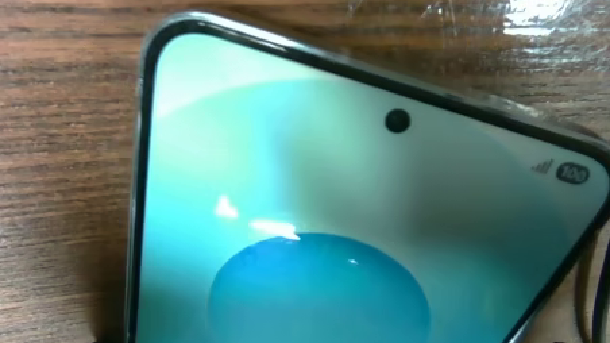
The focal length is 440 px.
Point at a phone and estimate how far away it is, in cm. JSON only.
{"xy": [369, 212], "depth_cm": 8.3}
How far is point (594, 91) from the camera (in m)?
0.089
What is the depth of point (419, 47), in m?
0.074
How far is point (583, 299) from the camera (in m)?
0.137
